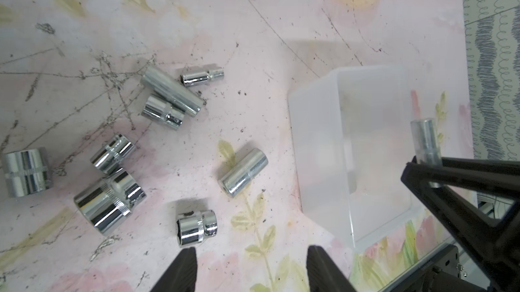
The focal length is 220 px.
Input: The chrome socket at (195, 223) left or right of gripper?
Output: left
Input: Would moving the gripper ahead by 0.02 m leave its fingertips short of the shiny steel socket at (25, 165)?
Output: yes
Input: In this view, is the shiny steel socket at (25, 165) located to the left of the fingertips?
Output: yes
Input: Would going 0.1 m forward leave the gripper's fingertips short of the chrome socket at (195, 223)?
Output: no
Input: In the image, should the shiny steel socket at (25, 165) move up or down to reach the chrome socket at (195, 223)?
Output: down
